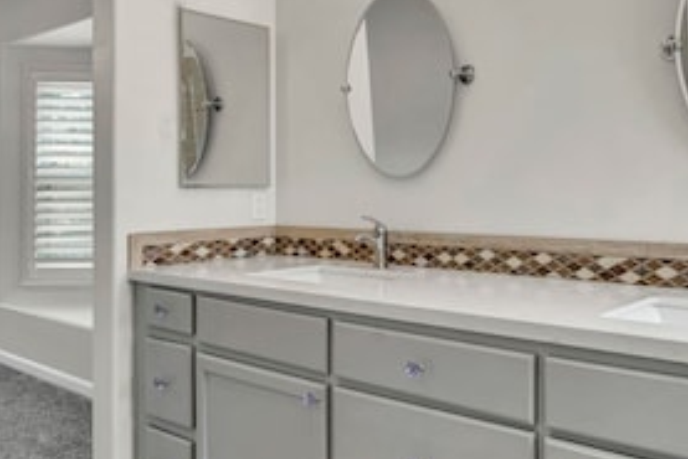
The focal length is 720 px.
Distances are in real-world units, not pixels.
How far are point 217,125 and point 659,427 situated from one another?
203cm

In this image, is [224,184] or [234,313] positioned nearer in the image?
[234,313]

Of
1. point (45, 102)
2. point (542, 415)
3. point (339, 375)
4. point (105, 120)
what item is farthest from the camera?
point (45, 102)

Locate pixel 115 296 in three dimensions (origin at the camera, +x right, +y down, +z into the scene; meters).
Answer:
(-0.78, 0.23, 2.66)

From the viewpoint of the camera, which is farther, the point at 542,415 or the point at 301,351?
the point at 301,351

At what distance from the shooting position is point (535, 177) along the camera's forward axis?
7.34ft

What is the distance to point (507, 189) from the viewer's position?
7.61 feet

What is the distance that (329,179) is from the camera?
2.91 m

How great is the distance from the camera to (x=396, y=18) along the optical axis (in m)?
2.61

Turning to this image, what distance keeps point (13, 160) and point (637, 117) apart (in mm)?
4278

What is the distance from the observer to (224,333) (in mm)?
2312

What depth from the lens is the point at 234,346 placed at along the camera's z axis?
7.47 feet

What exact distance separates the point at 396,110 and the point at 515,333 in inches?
50.5

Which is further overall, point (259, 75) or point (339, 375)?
point (259, 75)

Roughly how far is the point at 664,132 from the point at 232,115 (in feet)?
5.48

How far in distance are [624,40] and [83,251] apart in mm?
3980

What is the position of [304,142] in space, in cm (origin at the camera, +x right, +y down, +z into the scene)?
(-15, -36, 299)

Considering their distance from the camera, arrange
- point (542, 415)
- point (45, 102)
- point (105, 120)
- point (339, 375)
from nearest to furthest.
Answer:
point (542, 415) < point (339, 375) < point (105, 120) < point (45, 102)

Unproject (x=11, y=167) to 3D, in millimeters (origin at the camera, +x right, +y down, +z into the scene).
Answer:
(-2152, -424, 5040)

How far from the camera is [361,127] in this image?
9.00 ft

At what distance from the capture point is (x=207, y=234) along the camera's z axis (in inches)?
114

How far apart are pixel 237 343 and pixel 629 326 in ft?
4.10

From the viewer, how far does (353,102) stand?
9.09 ft
